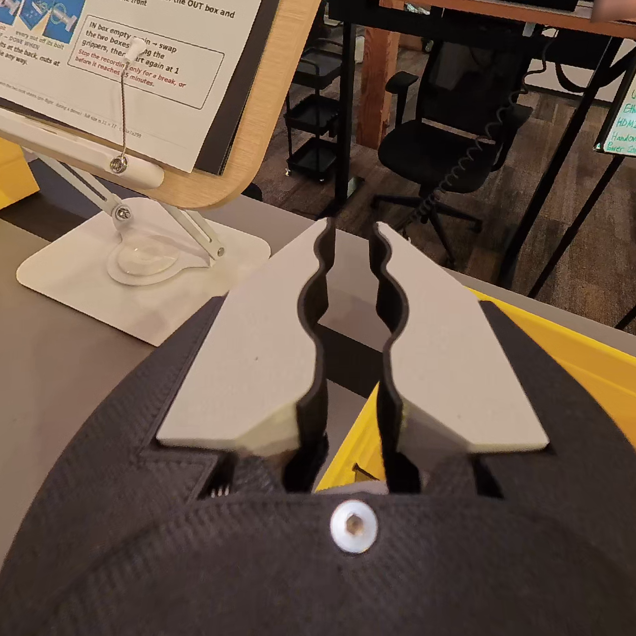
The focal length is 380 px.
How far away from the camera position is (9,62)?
29.4cm

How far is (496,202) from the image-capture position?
230.9 centimetres

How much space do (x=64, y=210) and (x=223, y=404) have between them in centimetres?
53.9

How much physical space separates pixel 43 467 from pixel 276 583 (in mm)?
336

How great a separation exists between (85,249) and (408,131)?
68.48 inches

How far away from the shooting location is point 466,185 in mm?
1526

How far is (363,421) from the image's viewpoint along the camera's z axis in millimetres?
222

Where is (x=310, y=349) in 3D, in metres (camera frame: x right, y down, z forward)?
(-0.001, 0.006, 0.083)

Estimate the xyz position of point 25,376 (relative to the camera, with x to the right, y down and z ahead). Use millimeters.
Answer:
(-244, 44, 362)

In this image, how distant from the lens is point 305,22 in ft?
0.715

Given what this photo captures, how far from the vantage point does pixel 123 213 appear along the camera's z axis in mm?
459

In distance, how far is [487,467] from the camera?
6.3 cm

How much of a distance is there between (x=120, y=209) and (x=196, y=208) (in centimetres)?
25.4

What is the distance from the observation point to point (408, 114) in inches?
120.35

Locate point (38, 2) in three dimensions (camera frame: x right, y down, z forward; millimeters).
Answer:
(-214, -246, 284)

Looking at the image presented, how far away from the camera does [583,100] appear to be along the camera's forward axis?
129.6cm
